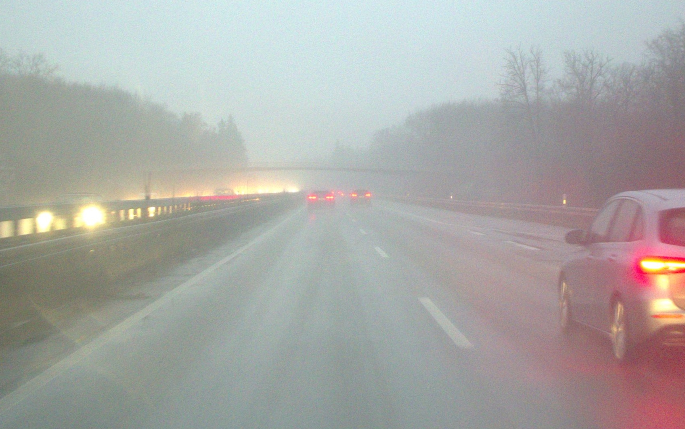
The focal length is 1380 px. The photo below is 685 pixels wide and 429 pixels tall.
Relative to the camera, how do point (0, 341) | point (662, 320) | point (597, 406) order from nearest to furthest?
1. point (597, 406)
2. point (662, 320)
3. point (0, 341)

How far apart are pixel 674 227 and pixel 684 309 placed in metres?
0.62

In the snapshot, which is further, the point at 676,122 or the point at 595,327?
the point at 595,327

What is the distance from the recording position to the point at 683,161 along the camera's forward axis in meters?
10.2

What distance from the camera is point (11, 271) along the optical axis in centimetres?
1722

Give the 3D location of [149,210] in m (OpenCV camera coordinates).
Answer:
(-4.51, -0.10, 32.23)

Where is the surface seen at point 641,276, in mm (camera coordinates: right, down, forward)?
(2184, 449, 10117)

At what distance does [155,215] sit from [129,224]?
3.79m

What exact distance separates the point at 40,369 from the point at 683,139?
5507 mm

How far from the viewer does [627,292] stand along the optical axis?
33.7 feet

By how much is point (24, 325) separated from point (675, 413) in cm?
674

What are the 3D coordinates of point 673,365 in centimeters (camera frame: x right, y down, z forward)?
(243, 110, 1017)

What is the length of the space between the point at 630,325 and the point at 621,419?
904 millimetres

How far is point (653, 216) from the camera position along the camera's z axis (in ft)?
33.8

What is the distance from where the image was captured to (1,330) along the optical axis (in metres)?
13.1

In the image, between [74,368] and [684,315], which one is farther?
[74,368]

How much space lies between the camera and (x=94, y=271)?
18.1 metres

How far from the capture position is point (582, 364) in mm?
12041

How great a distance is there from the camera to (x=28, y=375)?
11318mm

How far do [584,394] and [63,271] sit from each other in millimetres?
8899

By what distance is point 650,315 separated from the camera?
10403 millimetres

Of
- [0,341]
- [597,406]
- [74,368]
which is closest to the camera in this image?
[597,406]

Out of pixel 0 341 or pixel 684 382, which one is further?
pixel 0 341
